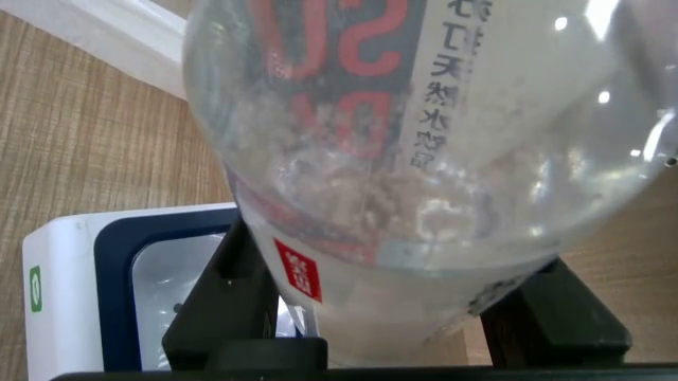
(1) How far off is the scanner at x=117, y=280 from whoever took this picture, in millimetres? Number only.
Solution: 136
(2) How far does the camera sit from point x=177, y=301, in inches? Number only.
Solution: 6.0
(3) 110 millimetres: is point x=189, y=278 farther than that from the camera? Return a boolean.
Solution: True
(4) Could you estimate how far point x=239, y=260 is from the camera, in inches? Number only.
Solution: 3.4
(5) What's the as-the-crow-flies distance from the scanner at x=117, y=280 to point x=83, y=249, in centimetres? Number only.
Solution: 1.8
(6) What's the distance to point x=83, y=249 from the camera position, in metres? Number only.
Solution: 0.133
